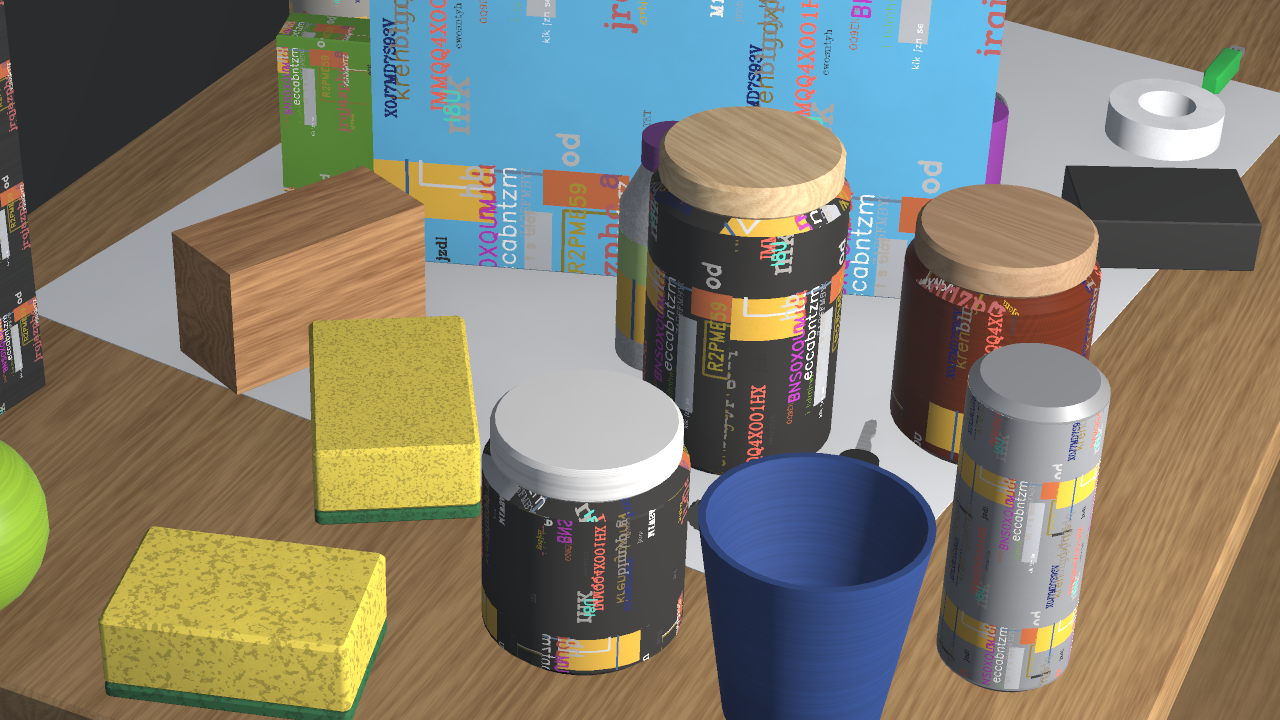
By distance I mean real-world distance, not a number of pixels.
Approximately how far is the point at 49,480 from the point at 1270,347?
578 mm

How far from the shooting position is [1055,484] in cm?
93.9

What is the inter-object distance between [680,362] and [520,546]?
154mm

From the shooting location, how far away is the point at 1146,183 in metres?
1.30

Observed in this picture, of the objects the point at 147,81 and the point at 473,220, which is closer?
the point at 473,220

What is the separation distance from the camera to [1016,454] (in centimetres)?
93.4

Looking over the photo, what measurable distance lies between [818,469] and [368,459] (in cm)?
20.1

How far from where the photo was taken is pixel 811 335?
3.548ft

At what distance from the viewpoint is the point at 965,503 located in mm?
962

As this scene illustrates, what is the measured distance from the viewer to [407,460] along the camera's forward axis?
106.2 centimetres

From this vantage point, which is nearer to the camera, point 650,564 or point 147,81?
point 650,564

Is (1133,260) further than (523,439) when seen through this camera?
Yes

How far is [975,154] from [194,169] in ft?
1.37

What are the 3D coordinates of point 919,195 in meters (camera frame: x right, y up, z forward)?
(0.134, 0.079, 1.219)

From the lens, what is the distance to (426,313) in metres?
1.22

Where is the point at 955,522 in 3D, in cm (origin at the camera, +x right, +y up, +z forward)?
(12.1, -6.2, 97.4)

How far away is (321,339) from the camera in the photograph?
1130 mm

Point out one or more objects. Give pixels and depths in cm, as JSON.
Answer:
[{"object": "jar", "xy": [746, 281], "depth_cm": 105.6}, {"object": "plug", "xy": [1222, 69], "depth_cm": 145.6}]
